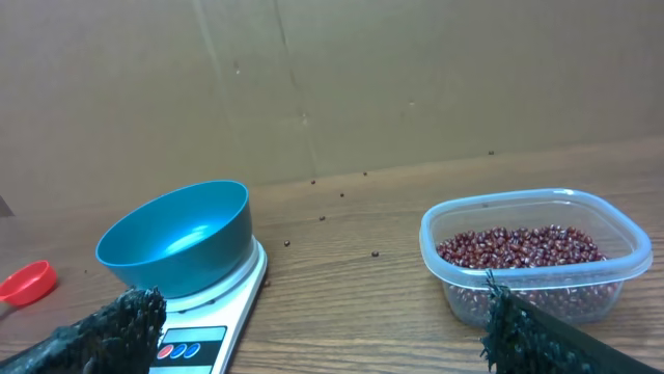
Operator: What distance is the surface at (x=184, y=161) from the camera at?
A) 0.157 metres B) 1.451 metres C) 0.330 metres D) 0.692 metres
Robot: D) 0.692 metres
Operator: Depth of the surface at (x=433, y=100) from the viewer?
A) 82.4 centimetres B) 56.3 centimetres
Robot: B) 56.3 centimetres
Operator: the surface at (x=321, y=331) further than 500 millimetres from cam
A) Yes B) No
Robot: B) No
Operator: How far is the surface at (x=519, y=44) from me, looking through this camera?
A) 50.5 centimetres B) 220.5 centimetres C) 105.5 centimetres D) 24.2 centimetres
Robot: A) 50.5 centimetres
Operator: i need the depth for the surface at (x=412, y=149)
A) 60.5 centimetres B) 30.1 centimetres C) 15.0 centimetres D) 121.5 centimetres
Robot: A) 60.5 centimetres
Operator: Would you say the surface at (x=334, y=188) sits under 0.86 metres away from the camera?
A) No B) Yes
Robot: B) Yes
